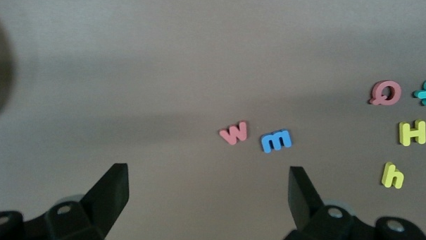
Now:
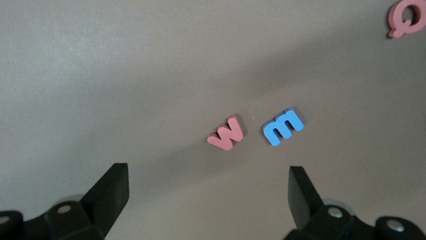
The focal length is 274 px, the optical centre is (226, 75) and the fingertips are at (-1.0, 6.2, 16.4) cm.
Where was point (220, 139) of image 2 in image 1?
[229, 134]
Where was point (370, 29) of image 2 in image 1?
[358, 93]
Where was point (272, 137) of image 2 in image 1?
[266, 146]
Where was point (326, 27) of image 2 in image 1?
[329, 81]
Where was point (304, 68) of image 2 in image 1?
[305, 104]
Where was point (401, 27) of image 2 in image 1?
[379, 99]
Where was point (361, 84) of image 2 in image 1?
[340, 129]
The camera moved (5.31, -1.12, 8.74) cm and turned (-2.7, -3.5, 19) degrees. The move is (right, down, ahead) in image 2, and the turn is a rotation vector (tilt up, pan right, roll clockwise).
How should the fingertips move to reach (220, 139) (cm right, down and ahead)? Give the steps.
Match in image 1: (229, 134)
Lens distortion: small
Without the rotation = (229, 134) rotated by (2.7, 3.5, -19) degrees = (262, 114)
Parallax in x = 262 - 220 = 42 px
Pixels from centre = 262 - 226 = 36 px
Depth = (focal length × move right - pixels from centre × move ahead) / parallax = (274 × 5.31 - 36 × 8.74) / 42 = (1454.94 - 314.64) / 42 = 1140.3 / 42 = 27.1 cm
Right of the camera = (x - centre x) × depth / focal length = (220 - 226) × 27.1 / 274 = -0.6 cm
Down from the camera = (y - centre y) × depth / focal length = (139 - 75) × 27.1 / 274 = 6.3 cm
From the fingertips = (right, down, depth) - fingertips = (-0.6, 6.3, 27.1) - (-1.0, 6.2, 16.4) = (0.4, 0.1, 10.7) cm
Between the fingers? no
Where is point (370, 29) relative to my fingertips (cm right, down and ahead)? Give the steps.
Match in image 1: (358, 93)
Lens distortion: small
Without the rotation = (358, 93) rotated by (2.7, 3.5, -19) degrees = (376, 32)
Parallax in x = 376 - 370 = 6 px, too small to triangulate
Estimated depth ≈ 25.2 cm
Right of the camera ≈ 13.4 cm
Down from the camera ≈ -4.3 cm
From the fingertips = (right, down, depth) - fingertips = (13.4, -4.3, 25.2) - (-1.0, 6.2, 16.4) = (14.4, -10.5, 8.8) cm
Between the fingers? no
